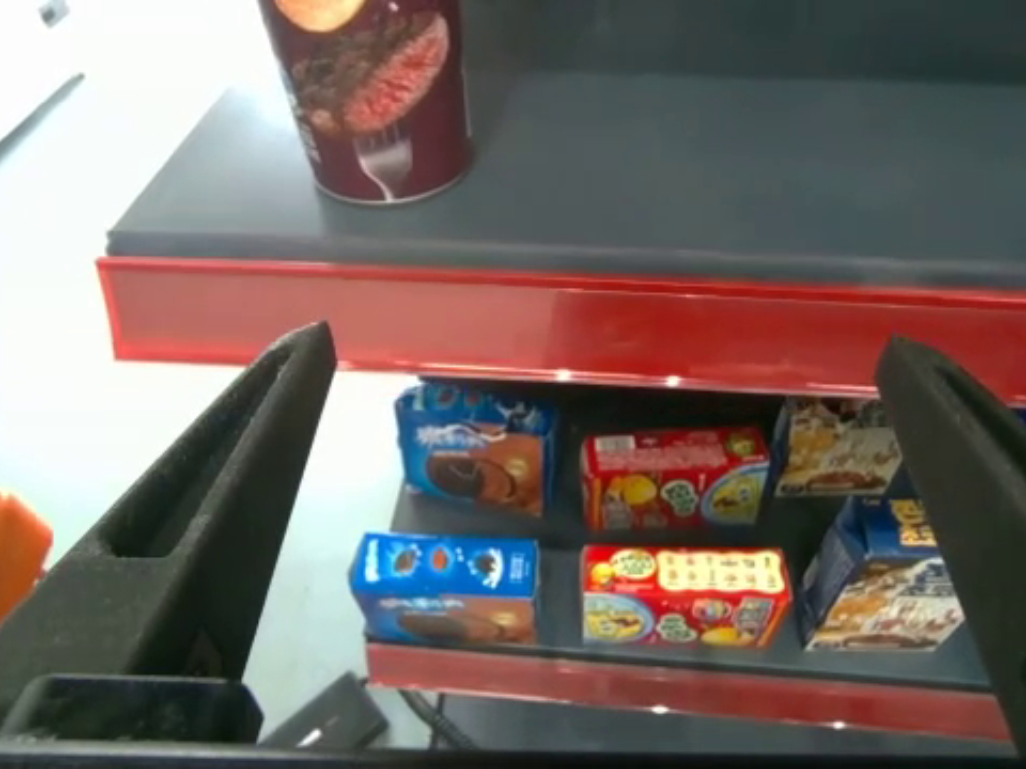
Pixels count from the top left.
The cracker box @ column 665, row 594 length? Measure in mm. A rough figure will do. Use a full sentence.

From one end to the other, the cracker box @ column 665, row 594 is roughly 146 mm.

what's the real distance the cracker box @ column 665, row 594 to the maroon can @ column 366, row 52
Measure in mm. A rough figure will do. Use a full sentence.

Between the cracker box @ column 665, row 594 and the maroon can @ column 366, row 52, the distance is 400 mm.

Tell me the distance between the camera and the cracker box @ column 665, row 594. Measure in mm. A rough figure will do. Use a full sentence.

Seen from the camera, the cracker box @ column 665, row 594 lies at a depth of 496 mm.

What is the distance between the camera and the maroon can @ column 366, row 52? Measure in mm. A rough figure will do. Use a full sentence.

From the viewpoint of this photo, the maroon can @ column 366, row 52 is 220 mm away.

